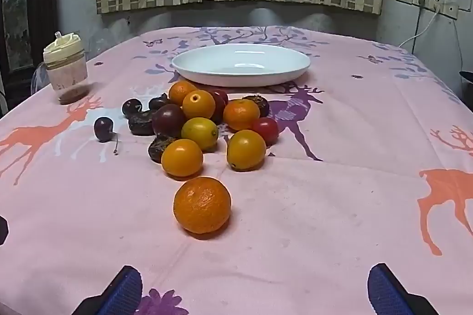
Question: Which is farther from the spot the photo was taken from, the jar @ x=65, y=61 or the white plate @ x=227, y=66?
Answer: the white plate

